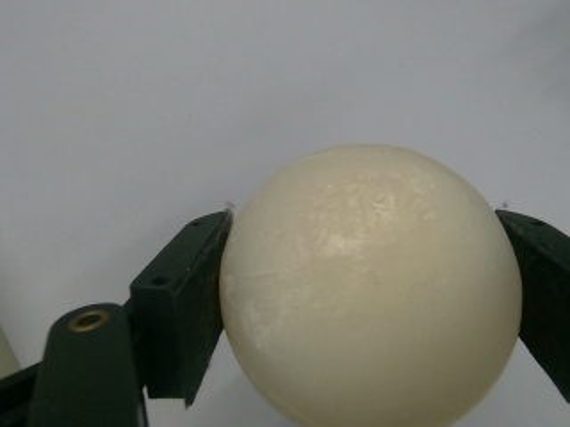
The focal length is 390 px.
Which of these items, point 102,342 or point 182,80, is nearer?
point 102,342

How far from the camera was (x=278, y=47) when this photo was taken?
0.844 feet

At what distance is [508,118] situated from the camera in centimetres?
21.7

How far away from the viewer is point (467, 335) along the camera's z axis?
67mm

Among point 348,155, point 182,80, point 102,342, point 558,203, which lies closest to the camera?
point 102,342

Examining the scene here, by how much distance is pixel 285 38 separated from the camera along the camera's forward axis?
0.261m

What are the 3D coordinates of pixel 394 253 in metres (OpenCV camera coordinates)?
(0.021, 0.007, 0.071)

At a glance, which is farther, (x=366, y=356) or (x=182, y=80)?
(x=182, y=80)

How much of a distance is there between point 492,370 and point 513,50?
9.76 inches

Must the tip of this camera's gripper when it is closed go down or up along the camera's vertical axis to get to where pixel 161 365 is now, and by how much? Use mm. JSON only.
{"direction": "down", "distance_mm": 20}

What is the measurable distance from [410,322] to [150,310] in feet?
0.149

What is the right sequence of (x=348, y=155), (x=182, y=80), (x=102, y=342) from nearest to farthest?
(x=102, y=342), (x=348, y=155), (x=182, y=80)

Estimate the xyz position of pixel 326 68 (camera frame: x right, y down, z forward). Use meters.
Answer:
(0.027, -0.093, 0.245)

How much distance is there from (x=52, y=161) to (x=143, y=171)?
0.053 metres

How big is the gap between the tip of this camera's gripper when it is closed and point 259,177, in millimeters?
108

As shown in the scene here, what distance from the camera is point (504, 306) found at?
7.1cm

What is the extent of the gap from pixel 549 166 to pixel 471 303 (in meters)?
0.178

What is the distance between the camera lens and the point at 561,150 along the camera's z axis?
0.670ft

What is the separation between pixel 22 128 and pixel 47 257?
89mm

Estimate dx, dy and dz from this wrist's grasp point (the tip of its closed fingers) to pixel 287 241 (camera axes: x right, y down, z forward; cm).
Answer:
(-2.0, -0.2, -3.6)

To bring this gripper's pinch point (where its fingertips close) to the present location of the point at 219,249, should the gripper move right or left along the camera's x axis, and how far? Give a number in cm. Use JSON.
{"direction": "left", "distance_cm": 3.4}

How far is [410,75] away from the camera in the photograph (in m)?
0.238

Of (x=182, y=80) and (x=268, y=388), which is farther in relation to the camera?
(x=182, y=80)

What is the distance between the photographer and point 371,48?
0.824ft

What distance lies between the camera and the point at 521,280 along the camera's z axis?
8.0cm

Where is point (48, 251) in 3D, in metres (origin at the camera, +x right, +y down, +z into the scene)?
(-0.115, 0.019, 0.200)

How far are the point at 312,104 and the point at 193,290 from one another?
0.595 feet
